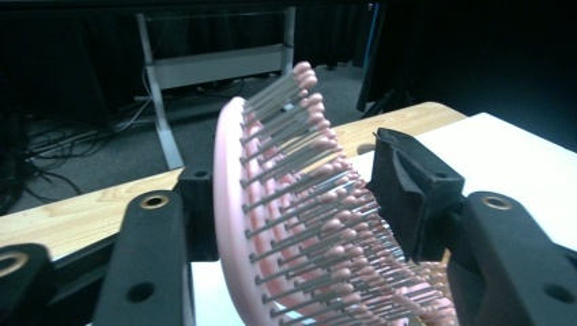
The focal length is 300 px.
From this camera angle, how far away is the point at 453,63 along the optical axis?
1.201m

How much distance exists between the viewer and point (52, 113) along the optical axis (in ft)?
4.544

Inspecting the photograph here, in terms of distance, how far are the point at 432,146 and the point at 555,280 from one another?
404 millimetres

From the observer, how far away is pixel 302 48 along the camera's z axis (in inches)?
86.98

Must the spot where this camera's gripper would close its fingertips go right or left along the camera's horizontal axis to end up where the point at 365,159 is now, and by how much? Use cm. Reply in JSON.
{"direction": "right", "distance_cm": 9.1}

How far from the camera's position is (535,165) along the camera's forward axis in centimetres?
40.0

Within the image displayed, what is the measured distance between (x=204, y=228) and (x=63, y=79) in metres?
1.536

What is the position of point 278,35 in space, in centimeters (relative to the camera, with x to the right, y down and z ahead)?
(-6.4, -80.3, 185.6)

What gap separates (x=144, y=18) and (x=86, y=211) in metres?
1.213

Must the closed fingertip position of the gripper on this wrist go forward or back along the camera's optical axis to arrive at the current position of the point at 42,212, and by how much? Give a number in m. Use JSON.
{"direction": "forward", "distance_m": 0.196}

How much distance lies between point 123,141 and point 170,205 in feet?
5.486

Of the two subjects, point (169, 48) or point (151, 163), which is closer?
point (151, 163)

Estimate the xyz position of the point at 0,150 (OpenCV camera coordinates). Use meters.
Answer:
(-1.247, -0.057, 1.273)

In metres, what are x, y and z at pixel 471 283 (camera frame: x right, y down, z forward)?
(0.046, 0.030, 0.073)

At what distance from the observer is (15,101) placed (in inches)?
55.21

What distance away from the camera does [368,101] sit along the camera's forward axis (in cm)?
142.1

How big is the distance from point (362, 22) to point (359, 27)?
0.058 metres

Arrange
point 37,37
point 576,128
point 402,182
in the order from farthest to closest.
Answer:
point 37,37, point 576,128, point 402,182

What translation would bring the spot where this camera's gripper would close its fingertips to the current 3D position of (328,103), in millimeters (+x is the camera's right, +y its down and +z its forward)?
(251, -389, 1811)

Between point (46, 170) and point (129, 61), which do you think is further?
point (129, 61)

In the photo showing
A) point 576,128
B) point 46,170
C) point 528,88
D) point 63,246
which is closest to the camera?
point 63,246

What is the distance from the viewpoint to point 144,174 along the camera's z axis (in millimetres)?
1333

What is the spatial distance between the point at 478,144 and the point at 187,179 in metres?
0.470

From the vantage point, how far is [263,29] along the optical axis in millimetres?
1785

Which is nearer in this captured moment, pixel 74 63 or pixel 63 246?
pixel 63 246

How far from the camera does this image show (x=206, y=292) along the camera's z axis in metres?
0.231

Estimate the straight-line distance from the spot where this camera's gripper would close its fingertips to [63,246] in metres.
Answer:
0.285
